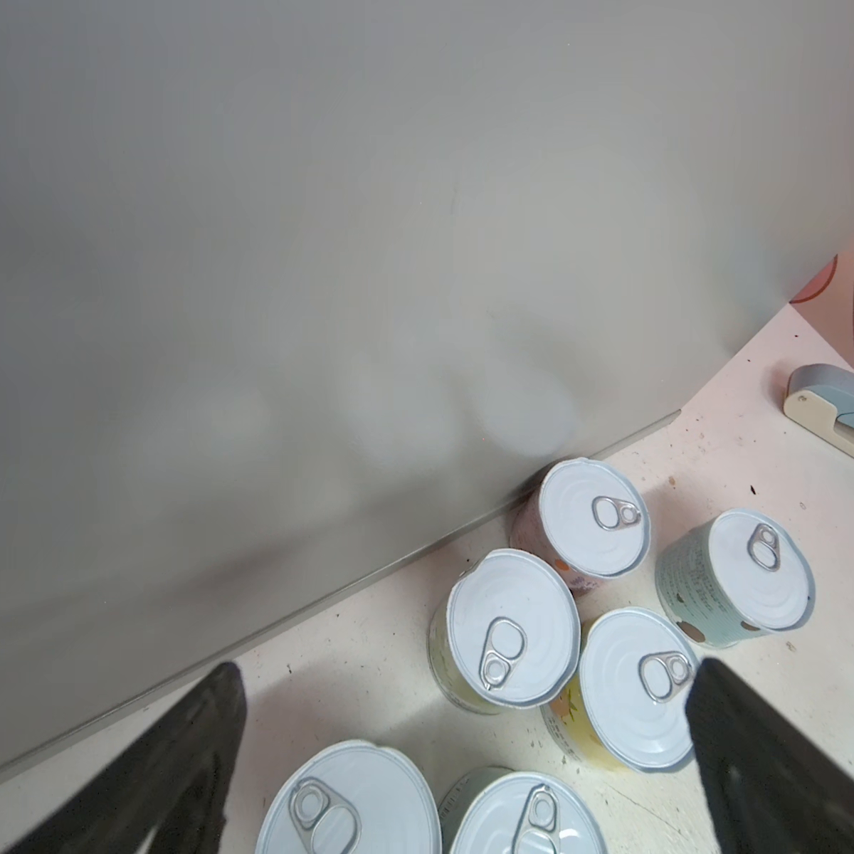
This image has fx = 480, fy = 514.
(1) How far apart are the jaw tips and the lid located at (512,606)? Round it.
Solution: 17 centimetres
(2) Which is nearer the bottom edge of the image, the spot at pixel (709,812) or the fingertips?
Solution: The spot at pixel (709,812)
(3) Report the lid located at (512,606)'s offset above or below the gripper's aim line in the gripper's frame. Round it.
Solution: 11 centimetres down
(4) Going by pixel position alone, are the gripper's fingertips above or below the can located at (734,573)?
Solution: Below
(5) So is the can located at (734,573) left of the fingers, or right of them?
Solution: Right
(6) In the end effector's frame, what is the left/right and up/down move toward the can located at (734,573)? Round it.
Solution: 17 centimetres right, then 13 centimetres down
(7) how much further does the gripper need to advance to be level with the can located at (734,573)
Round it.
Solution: 16 centimetres
